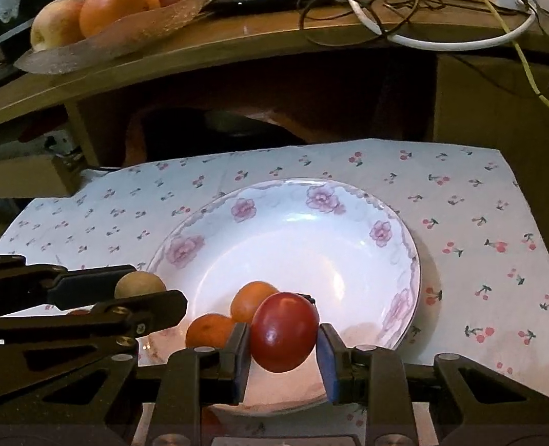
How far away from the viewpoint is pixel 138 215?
1.163 ft

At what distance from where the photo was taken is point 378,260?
239 millimetres

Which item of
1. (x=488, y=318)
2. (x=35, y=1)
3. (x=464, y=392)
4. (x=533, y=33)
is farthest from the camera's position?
(x=35, y=1)

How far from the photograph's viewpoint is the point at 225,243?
0.284 m

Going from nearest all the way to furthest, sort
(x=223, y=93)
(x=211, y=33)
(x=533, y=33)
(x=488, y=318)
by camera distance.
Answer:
(x=488, y=318)
(x=533, y=33)
(x=211, y=33)
(x=223, y=93)

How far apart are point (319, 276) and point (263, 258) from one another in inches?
1.77

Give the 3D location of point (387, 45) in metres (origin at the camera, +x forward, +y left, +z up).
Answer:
(0.287, -0.094, 0.151)

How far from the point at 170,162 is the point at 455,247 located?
1.000 ft

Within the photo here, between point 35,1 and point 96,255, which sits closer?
point 96,255

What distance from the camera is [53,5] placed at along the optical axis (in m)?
0.308

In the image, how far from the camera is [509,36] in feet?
0.811

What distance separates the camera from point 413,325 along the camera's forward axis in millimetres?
214

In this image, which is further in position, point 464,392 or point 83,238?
point 83,238

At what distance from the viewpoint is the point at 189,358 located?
8.8 cm

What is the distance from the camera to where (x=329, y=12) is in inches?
12.89

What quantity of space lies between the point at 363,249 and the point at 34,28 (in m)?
0.402

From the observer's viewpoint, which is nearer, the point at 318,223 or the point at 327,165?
the point at 318,223

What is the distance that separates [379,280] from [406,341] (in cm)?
4.2

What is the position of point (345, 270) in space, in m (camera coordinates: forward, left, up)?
(0.248, -0.047, -0.031)

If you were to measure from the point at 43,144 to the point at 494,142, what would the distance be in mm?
522

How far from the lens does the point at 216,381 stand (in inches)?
3.50

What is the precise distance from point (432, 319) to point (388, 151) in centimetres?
17.2

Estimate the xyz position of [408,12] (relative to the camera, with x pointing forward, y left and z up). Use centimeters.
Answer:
(29.3, -11.9, 19.4)
